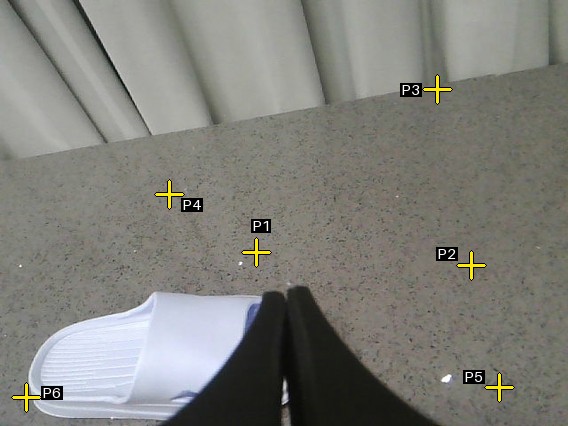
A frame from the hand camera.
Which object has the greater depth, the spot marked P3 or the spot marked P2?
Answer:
the spot marked P3
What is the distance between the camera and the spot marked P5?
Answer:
~12.2 inches
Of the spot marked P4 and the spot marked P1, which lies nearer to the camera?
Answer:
the spot marked P1
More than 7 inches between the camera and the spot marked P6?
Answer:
yes
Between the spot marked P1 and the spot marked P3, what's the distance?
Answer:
~13.2 inches
